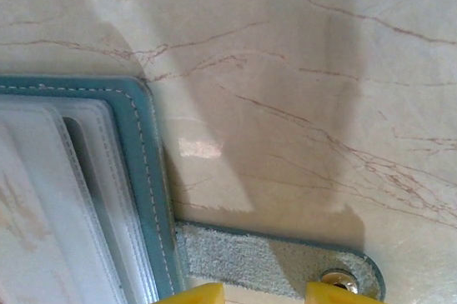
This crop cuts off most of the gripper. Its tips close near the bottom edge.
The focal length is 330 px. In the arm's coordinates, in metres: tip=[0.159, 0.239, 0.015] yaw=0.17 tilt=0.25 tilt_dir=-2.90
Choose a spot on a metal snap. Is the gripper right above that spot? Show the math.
Metal snap: at (339, 281)
Where the gripper would land: (269, 280)
Error right in the image ~ 0.020 m
Error up in the image ~ 0.007 m
Image right, in the arm's axes = (cos(yaw), sin(yaw)) = (cos(0.17), sin(0.17)) = (0.986, 0.169)
Image up, in the arm's axes = (-sin(yaw), cos(yaw)) = (-0.169, 0.986)
Move = error right * image right + error up * image up = 0.020 * (0.986, 0.169) + 0.007 * (-0.169, 0.986) = (0.019, 0.010) m
Goal = tip + move = (0.159, 0.239) + (0.019, 0.010) = (0.178, 0.249) m
Length of the move = sqrt(0.019**2 + 0.010**2) = 0.021 m
Lined up (within 0.02 m)? 0.021 >= 0.02, so no
